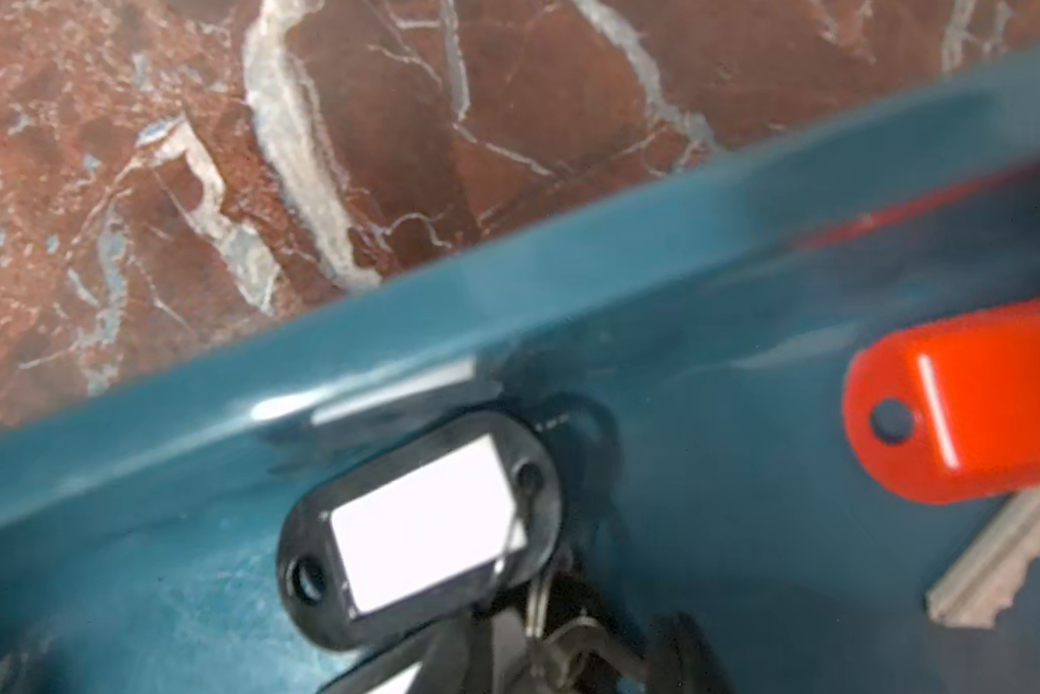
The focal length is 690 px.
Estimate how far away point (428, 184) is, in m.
0.112
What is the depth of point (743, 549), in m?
0.098
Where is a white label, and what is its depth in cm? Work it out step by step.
Pixel: (426, 527)
Endpoints: (341, 561), (511, 489)
Apparent span = √((511 - 341)² + (561 - 489)²) = 185 px
True span ≈ 2.4 cm
Depth = focal length · true span / apparent span = 690 · 2.4 / 185 = 9.0 cm
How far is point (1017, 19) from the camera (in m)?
0.101
